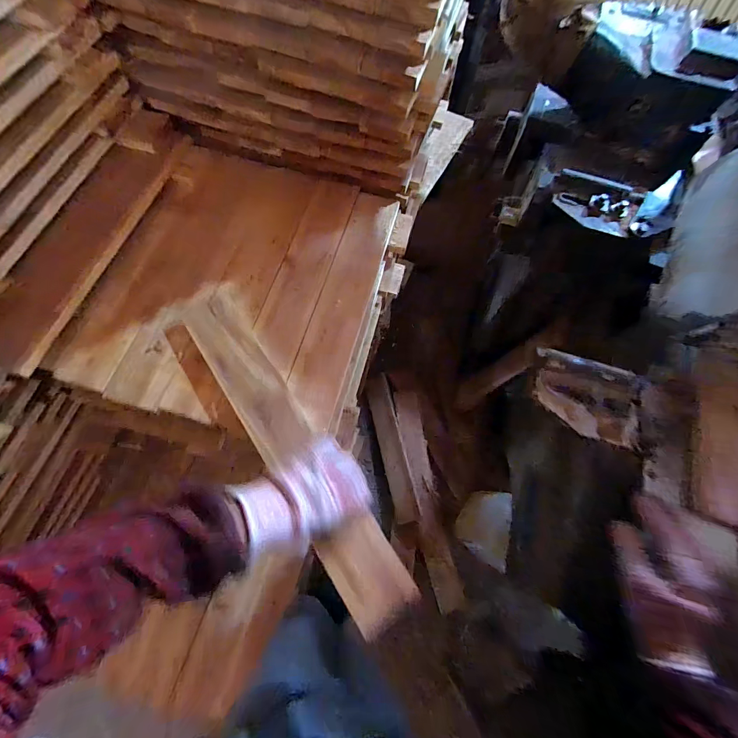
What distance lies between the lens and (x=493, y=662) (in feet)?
3.58

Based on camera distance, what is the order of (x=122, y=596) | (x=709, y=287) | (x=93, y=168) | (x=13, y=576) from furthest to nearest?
(x=93, y=168) > (x=709, y=287) > (x=122, y=596) > (x=13, y=576)

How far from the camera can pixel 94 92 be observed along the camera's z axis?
23.27 inches

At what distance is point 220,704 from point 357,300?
0.81 metres

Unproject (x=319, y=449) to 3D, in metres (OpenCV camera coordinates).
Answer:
(-0.062, 0.101, 0.467)

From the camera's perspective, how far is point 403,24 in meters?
0.47

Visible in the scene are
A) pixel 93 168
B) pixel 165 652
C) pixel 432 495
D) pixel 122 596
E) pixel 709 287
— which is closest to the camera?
pixel 122 596

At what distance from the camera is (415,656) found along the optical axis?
1.13 meters

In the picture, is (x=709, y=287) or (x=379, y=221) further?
(x=379, y=221)

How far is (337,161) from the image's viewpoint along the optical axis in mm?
657

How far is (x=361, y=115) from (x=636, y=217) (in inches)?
20.61

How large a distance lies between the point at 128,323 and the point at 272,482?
37.6cm

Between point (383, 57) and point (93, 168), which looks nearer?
point (383, 57)

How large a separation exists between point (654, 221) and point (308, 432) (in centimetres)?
69.5

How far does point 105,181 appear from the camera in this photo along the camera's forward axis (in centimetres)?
62.6

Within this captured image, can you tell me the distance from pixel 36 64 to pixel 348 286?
51.5cm

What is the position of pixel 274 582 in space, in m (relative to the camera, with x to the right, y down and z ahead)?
(-0.207, 0.467, 0.815)

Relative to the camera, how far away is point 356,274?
0.63 m

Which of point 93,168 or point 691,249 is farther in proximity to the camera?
point 93,168

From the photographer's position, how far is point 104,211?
0.61 meters

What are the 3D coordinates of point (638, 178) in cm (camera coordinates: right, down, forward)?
(54.7, -38.6, 75.6)

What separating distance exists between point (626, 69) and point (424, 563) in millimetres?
1312

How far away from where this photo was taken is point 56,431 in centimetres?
67.8
